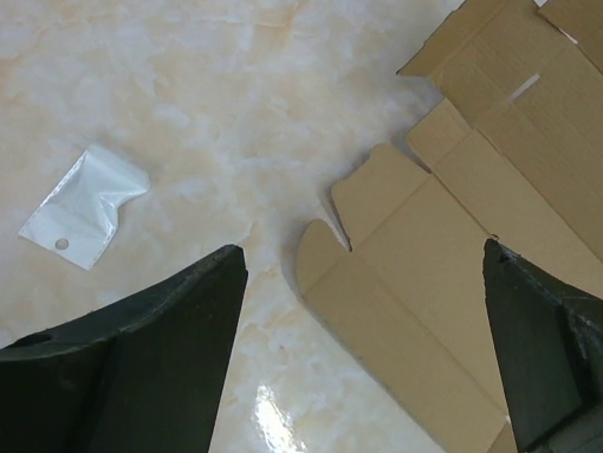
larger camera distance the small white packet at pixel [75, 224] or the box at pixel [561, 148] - the box
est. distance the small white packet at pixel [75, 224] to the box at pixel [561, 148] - 0.34 m
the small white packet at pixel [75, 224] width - 0.05 m
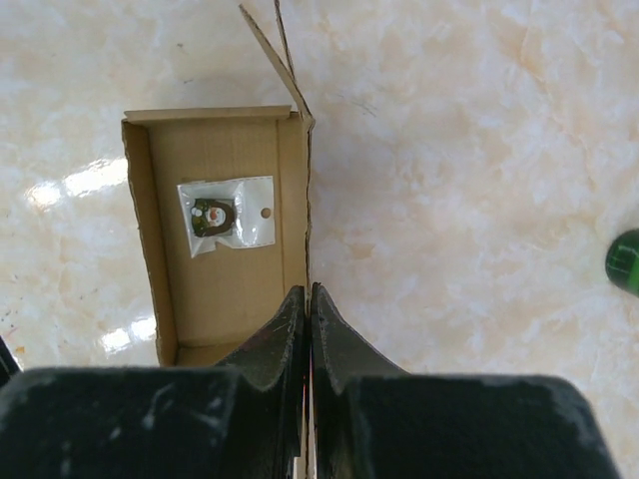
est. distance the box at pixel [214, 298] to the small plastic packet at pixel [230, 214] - 0.07 m
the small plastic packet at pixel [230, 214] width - 0.06 m
